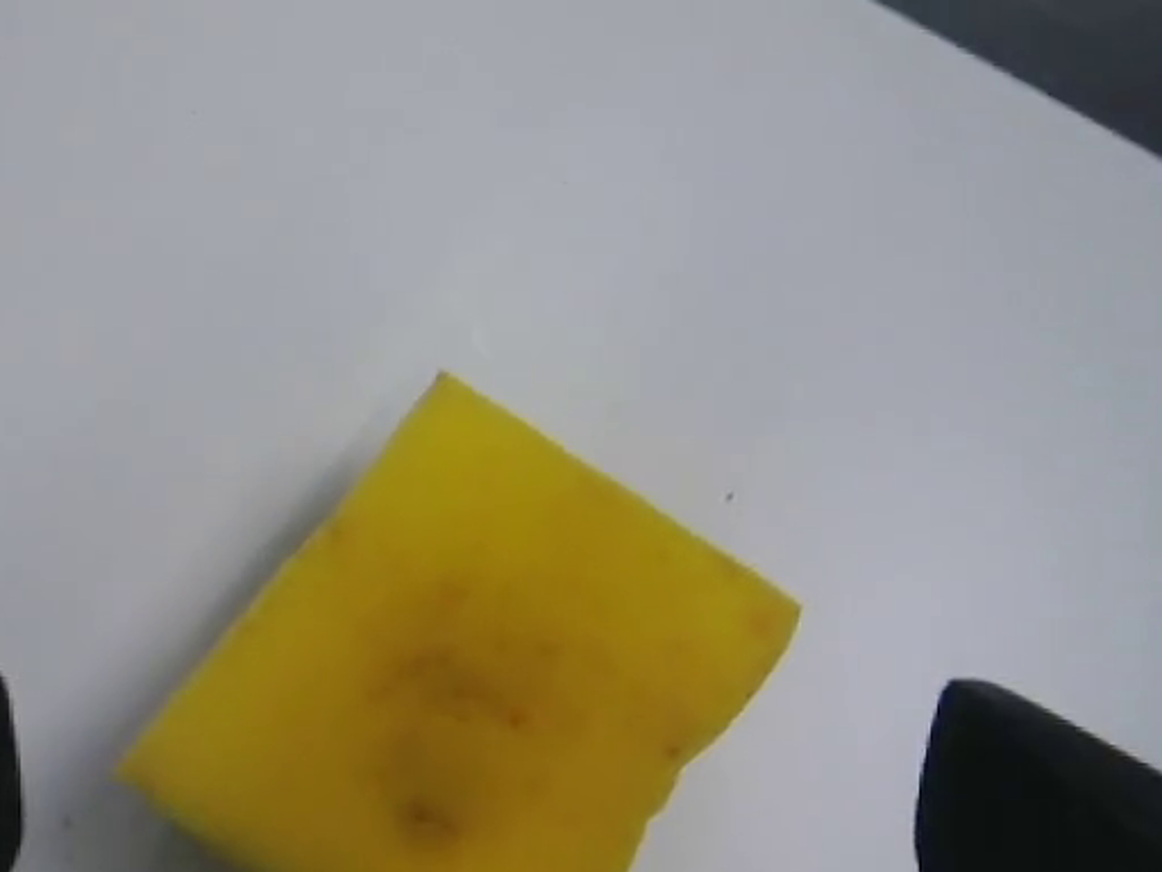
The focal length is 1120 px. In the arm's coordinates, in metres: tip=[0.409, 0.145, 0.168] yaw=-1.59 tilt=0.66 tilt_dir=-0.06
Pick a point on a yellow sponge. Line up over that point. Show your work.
Yellow sponge: pixel (436, 739)
Going straight down, the gripper lands at: (429, 829)
Offset right in the picture ~ 0.002 m
Offset up in the picture ~ 0.020 m
Picture right, in the arm's axes = (cos(yaw), sin(yaw)) = (cos(-1.59), sin(-1.59)) = (-0.019, -1.000)
Picture up, in the arm's axes = (-sin(yaw), cos(yaw)) = (1.000, -0.019)
Move = offset right * picture right + offset up * picture up = 0.002 * (-0.019, -1.000) + 0.020 * (1.000, -0.019) = (0.020, -0.002) m
Goal = tip + move = (0.409, 0.145) + (0.020, -0.002) = (0.429, 0.143) m
Distance to move = sqrt(0.020**2 + (-0.002)**2) = 0.02010 m
Lined up before moving (within 0.02 m)? 0.02010 >= 0.02, so no
